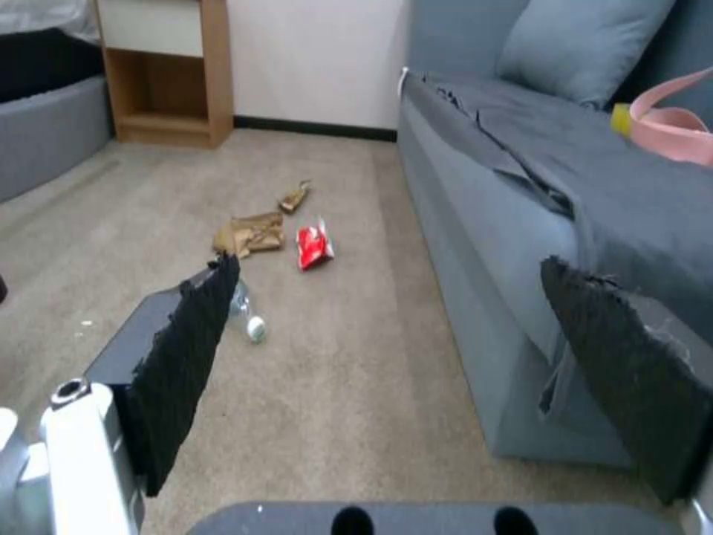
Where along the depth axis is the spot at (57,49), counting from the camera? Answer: Around 125.0 cm
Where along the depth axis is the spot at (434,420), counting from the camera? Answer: Around 59.4 cm
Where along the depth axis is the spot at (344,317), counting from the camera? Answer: Around 77.7 cm
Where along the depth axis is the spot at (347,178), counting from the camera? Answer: Around 140.8 cm
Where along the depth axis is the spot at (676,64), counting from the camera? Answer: Around 94.7 cm
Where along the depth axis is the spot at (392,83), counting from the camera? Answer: Around 176.3 cm
